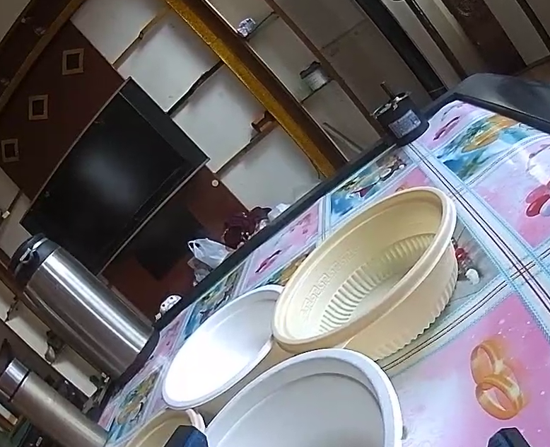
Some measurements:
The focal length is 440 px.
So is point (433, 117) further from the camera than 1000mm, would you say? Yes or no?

no

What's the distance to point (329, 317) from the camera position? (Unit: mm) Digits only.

320

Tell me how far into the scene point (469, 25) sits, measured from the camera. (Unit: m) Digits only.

1.397

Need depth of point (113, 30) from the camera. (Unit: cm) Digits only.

237.1

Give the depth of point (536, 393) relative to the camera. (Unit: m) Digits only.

0.148

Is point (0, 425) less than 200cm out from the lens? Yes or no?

no

